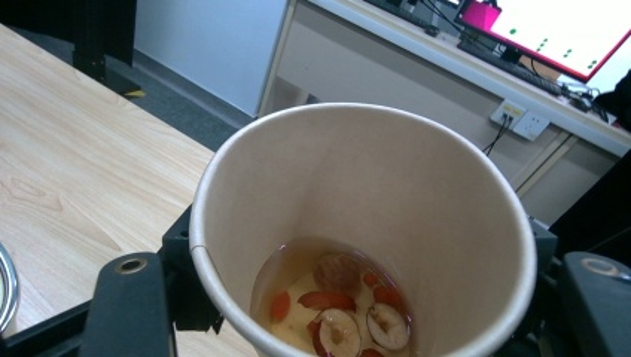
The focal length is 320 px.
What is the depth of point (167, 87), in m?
1.712
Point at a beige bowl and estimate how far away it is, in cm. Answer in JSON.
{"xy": [353, 174], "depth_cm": 12.1}
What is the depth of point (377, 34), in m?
1.228
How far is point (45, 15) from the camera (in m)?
1.388
